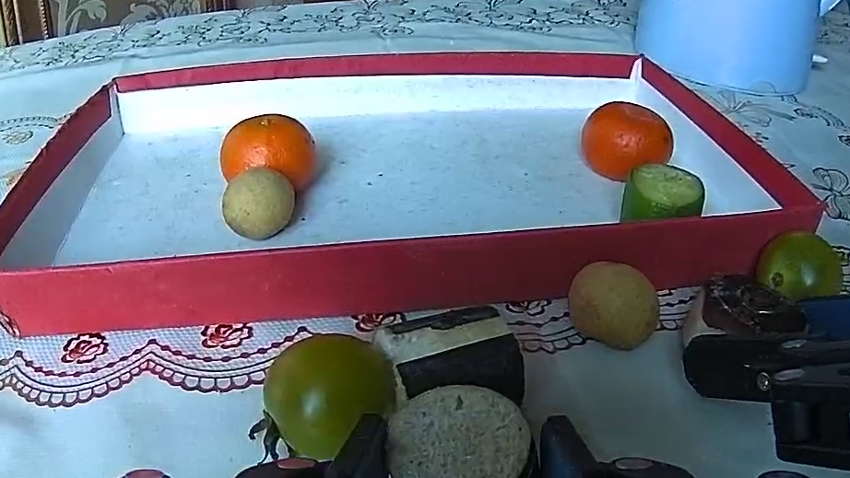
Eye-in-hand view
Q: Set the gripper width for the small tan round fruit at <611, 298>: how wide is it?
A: About 0.030 m
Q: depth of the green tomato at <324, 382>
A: About 0.170 m
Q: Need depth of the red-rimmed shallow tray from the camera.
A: About 0.312 m
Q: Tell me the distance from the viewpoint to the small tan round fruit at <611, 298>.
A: About 0.220 m
